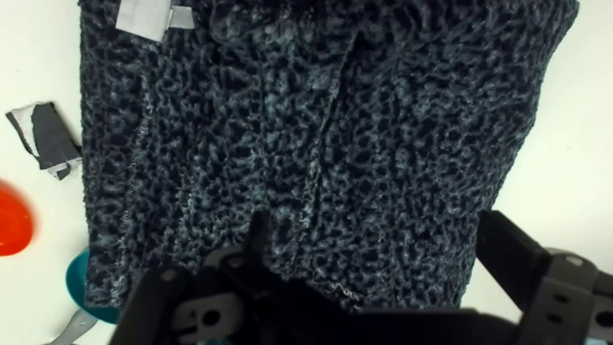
### Quick one: depth of the spot at pixel column 295, row 261, in centimetres? Digits only.
30.2

### Quick one: depth of the spot at pixel column 543, row 241, in centimetres? Digits only.
45.5

### Quick one: depth of the spot at pixel column 363, row 282, in centimetres? Digits only.
30.0

### Quick one: depth of the spot at pixel column 499, row 136, in centimetres? Digits only.
27.3

### Quick one: depth of the spot at pixel column 22, row 131, in centimetres? Digits only.
37.7

